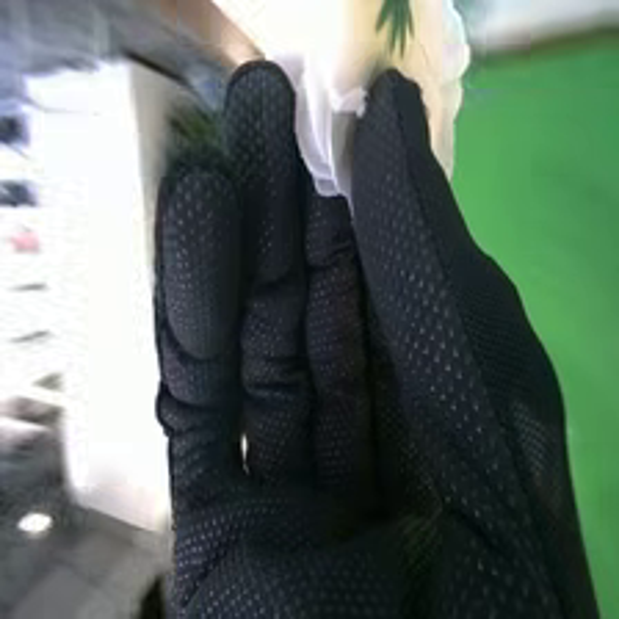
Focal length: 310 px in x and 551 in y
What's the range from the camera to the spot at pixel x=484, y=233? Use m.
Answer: ~0.965 metres
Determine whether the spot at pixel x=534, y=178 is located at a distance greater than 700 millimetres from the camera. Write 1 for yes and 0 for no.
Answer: 1
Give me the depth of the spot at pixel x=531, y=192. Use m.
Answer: ~0.933 metres
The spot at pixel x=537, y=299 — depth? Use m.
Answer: ~0.955 metres
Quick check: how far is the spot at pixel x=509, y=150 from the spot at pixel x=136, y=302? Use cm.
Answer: ~256.0 centimetres
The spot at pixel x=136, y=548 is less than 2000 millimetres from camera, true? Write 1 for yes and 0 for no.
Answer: 0
